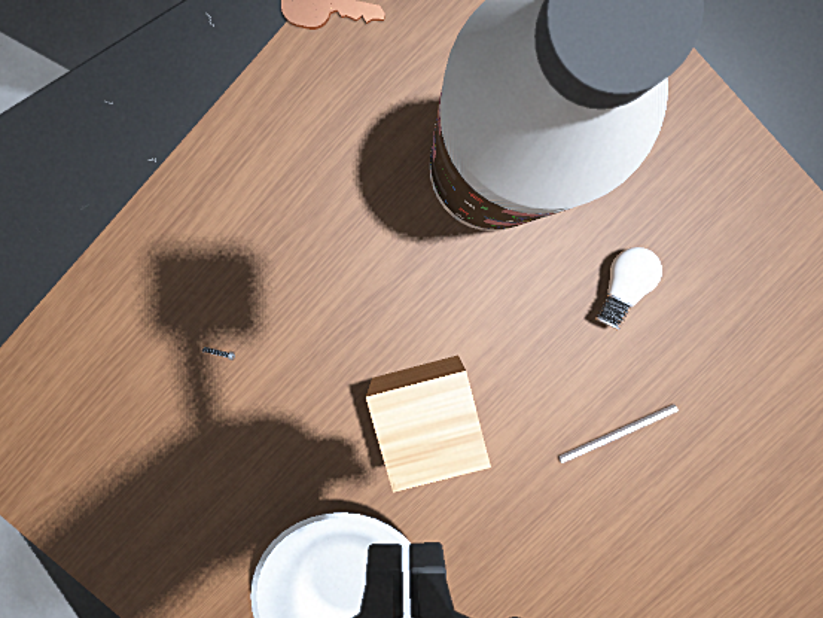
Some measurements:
The arm brings its fingertips to the bolt by translating the gripper 10 cm left, 3 cm up and 16 cm forward.
To line up with the block, the gripper must shift right.
The distance between the lens and the block is 28 cm.
